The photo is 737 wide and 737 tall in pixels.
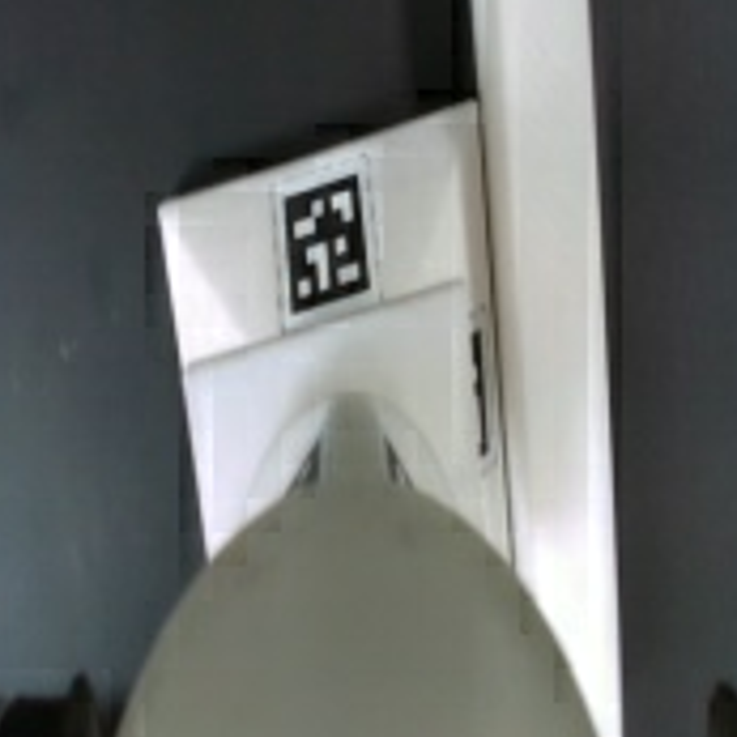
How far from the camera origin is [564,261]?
0.159 m

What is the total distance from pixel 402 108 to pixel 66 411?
107 mm

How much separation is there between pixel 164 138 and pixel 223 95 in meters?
0.018

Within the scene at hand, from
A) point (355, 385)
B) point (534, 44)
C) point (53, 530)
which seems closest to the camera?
point (355, 385)

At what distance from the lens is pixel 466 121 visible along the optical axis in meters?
0.175

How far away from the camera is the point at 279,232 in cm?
17.3

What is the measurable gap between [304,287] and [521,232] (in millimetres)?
53

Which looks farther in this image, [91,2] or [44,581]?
[44,581]

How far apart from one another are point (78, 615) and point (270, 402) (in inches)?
4.11

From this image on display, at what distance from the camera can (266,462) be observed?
0.426 feet

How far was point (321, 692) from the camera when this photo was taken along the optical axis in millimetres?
67

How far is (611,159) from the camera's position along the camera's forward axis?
0.188 m

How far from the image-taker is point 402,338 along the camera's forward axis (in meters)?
0.128

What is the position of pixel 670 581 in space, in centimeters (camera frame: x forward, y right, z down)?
(20.6, 9.2, 3.6)

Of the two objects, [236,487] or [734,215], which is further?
[734,215]

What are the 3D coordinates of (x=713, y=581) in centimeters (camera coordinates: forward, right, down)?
(20.7, 10.5, 3.6)

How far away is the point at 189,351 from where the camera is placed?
181 mm

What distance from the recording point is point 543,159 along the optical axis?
156 mm

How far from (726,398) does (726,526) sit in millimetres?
23

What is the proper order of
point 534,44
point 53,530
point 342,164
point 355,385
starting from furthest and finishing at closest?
point 53,530
point 342,164
point 534,44
point 355,385

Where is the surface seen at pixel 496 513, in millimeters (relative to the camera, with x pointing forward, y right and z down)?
(187, 35, 23)

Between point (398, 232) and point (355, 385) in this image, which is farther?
point (398, 232)

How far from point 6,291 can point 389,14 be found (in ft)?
0.374
